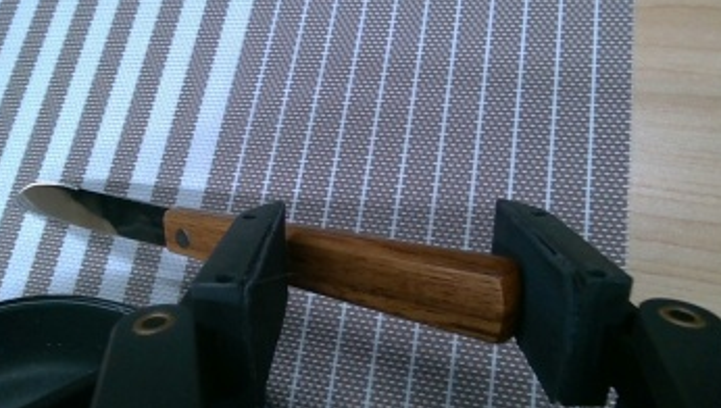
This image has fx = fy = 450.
Compute the depth of the surface at (x=378, y=265) in camera coordinates.
A) 0.685 m
B) 0.353 m
C) 0.094 m
D) 0.182 m
C) 0.094 m
How much distance separates the camera from the surface at (x=465, y=373)?
A) 0.636 m
B) 0.306 m
C) 0.071 m
D) 0.147 m
D) 0.147 m
Can you tell if the surface at (x=572, y=250) is more than 0.1 m away from the camera?
A) Yes
B) No
B) No
Is it the surface at (x=426, y=236) or the surface at (x=338, y=17) that's farther from the camera?
A) the surface at (x=426, y=236)
B) the surface at (x=338, y=17)
B) the surface at (x=338, y=17)
How far apart, point to point, are the surface at (x=338, y=17) and the surface at (x=378, y=265)?
A) 0.196 m
B) 0.134 m
B) 0.134 m
Any idea how far the surface at (x=572, y=250) is from the surface at (x=426, y=236)?
A) 0.133 m
B) 0.085 m
B) 0.085 m
